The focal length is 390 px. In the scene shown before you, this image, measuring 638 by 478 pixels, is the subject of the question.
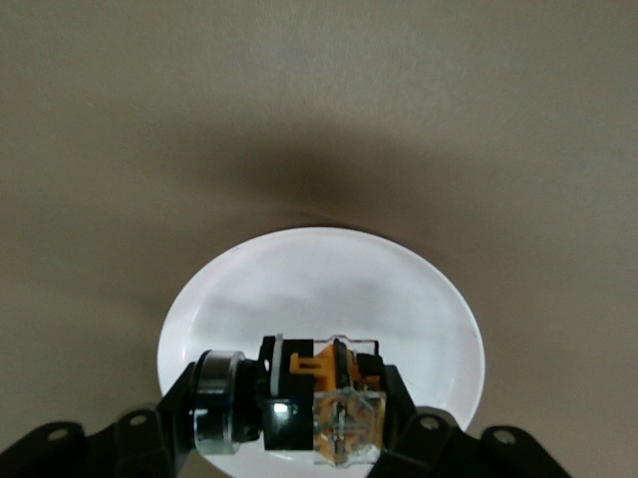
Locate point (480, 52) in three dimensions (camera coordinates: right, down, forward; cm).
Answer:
(7.6, -8.9, 18.1)

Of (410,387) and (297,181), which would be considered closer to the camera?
(297,181)

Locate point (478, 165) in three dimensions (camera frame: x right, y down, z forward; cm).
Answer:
(8.1, -3.9, 19.9)

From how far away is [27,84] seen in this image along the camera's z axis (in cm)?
19.2

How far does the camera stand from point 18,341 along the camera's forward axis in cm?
24.0

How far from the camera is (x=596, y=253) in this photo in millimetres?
212

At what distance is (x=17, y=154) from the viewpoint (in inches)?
8.00

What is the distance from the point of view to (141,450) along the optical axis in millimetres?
99

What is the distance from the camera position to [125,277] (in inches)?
8.82

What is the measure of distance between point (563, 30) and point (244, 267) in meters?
0.196

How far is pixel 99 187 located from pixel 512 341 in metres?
0.253

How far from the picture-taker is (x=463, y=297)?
8.75 inches

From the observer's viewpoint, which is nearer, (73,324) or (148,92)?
(148,92)

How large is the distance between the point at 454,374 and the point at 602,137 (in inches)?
5.93

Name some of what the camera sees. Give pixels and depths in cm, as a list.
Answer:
- orange switch (310, 397): 12.1 cm

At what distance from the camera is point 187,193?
20.7 centimetres

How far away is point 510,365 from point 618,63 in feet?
0.566

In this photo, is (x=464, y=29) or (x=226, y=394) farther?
(x=464, y=29)
